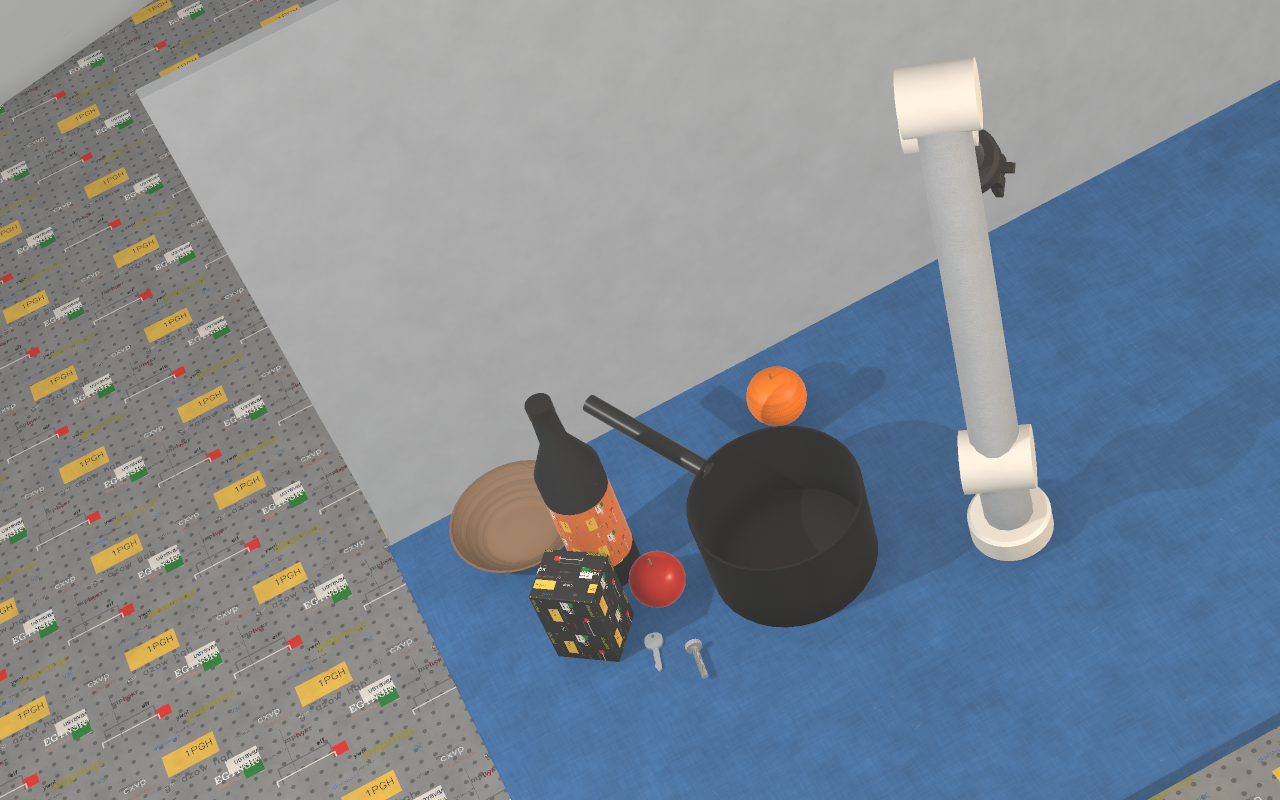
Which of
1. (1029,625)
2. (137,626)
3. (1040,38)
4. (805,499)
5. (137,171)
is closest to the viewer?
(1029,625)

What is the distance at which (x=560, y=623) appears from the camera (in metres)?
2.503

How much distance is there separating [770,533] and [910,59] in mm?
810

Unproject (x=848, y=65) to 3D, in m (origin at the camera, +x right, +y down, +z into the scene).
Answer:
(0.281, -0.451, 3.029)

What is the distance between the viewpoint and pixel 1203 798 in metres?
3.126

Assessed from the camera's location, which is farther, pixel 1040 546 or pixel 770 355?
pixel 770 355

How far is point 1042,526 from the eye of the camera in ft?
8.111

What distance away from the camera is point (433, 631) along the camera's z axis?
8.637ft

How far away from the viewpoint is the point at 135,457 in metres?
4.067

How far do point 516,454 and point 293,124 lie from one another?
0.717 metres

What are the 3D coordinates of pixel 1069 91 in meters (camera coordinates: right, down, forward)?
(0.619, -0.445, 3.240)

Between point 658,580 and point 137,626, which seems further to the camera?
point 137,626

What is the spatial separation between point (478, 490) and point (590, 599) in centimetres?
32.0

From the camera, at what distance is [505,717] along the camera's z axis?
2.530 meters

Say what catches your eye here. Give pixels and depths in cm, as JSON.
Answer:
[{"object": "bowl", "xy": [503, 521], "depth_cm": 270.7}, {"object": "pot", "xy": [773, 518], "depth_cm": 260.9}]

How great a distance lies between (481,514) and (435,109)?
1.670 feet

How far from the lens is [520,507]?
2.714 metres

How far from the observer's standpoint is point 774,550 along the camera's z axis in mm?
2579
